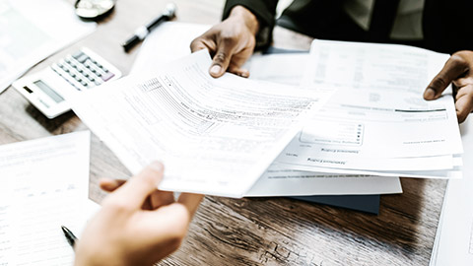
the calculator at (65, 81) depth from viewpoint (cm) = 79.0
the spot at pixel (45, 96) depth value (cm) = 77.6
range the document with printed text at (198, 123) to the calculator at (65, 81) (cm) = 26.5
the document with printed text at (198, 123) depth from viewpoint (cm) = 63.5
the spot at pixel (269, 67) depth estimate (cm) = 82.8
